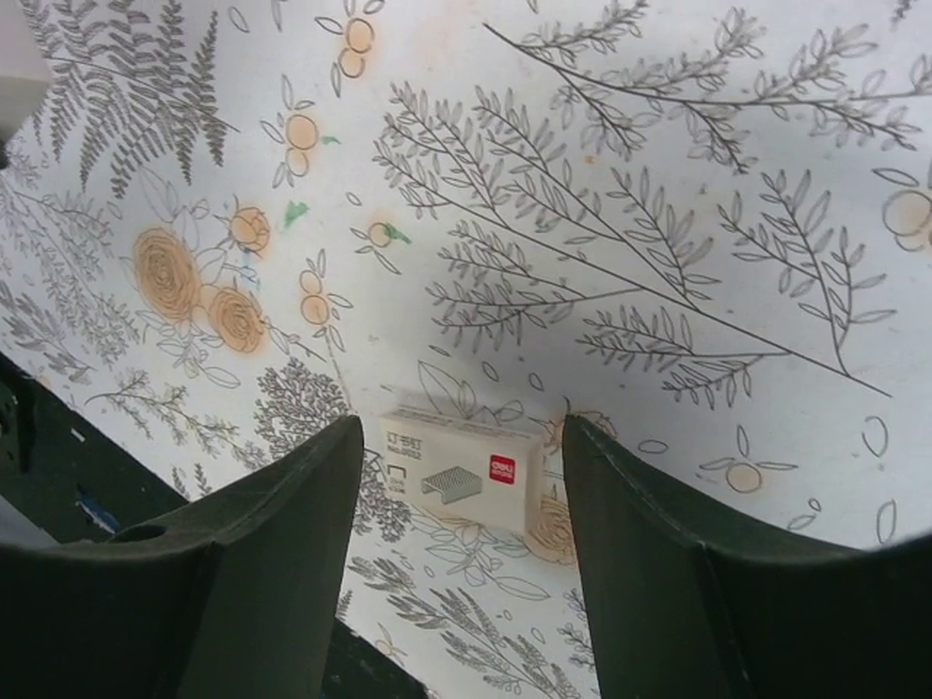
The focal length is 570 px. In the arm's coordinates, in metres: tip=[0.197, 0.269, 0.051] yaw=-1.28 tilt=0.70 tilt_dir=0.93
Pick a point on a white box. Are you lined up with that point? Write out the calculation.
White box: at (474, 472)
Spot straight below the gripper: (517, 381)
Gap right in the image ≈ -0.008 m
Gap up in the image ≈ -0.026 m
Image right, in the arm's axes = (cos(yaw), sin(yaw)) = (cos(-1.28), sin(-1.28)) = (0.287, -0.958)
Image up, in the arm's axes = (-sin(yaw), cos(yaw)) = (0.958, 0.287)
Move = gap right × image right + gap up × image up = -0.008 × (0.287, -0.958) + (-0.026) × (0.958, 0.287) = (-0.027, 0.000) m
New position = tip + move = (0.197, 0.269) + (-0.027, 0.000) = (0.170, 0.269) m
Length of the move = √((-0.027)² + 0.000²) = 0.027 m
Lined up (within 0.02 m)? 0.027 ≥ 0.02, so no
